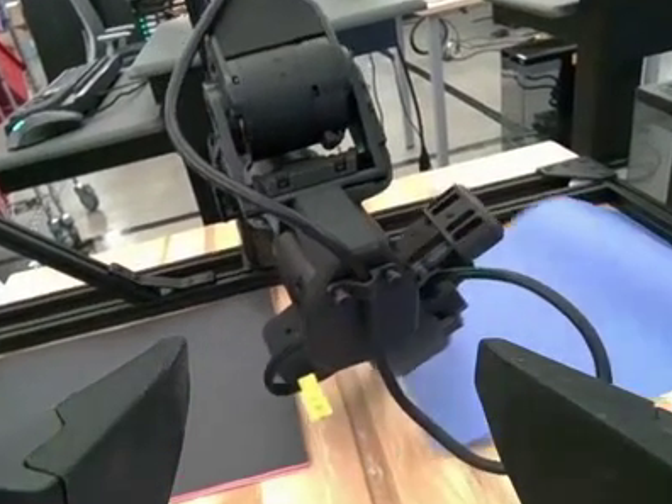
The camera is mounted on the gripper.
Would pixel (160,70) be farther from the viewpoint than pixel (172,187)?
Answer: no
From where the camera sits, does pixel (89,243) lie nearer than pixel (19,7)?
Answer: yes
How much farther off is pixel (660,41) than pixel (26,414)? In centimeters, please.
Answer: around 47.9 centimetres
Would you say pixel (548,160) sits under 100 centimetres away from the camera?
Answer: yes
